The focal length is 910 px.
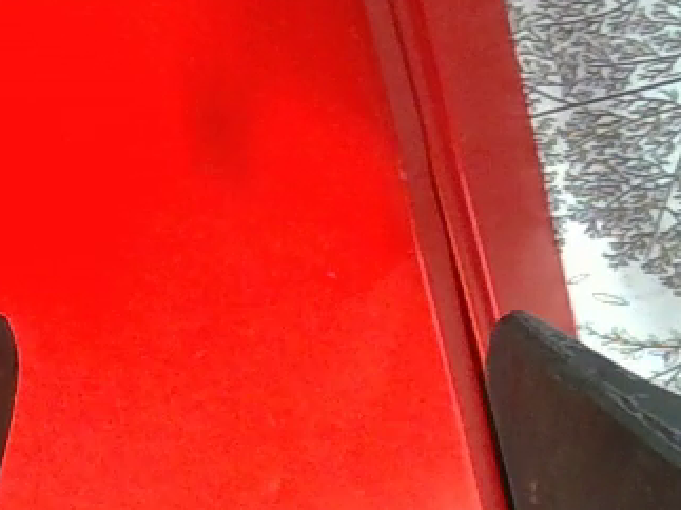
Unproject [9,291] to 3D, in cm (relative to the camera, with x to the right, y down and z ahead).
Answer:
(-9.0, 1.0, 23.9)

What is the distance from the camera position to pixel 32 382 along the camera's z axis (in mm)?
252

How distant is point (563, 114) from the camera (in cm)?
23.5

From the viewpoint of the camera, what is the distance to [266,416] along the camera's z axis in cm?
22.0

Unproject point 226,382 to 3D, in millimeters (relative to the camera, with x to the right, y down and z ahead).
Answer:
(-28, 31, 221)

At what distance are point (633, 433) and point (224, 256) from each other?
0.404 feet

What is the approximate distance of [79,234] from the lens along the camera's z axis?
220 mm

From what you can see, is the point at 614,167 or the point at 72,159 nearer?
the point at 72,159

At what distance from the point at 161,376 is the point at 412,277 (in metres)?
0.078

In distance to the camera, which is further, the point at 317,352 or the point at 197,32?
the point at 317,352

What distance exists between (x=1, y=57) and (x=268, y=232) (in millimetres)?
77

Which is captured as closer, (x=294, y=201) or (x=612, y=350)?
(x=294, y=201)

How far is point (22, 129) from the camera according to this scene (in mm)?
212

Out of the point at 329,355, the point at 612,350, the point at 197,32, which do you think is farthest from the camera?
the point at 612,350

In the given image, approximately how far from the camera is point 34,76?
0.669 feet

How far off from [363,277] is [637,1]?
0.307 feet

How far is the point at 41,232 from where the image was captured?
225 mm

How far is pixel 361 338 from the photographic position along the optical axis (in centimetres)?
19.9

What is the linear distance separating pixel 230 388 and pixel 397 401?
43 mm

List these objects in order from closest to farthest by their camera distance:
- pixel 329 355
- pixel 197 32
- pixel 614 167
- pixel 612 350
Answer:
pixel 197 32 < pixel 329 355 < pixel 614 167 < pixel 612 350

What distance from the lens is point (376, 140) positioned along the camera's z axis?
0.176 m

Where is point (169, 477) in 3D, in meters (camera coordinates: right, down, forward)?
(-0.046, 0.060, 0.244)

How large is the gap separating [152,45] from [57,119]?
3.5cm
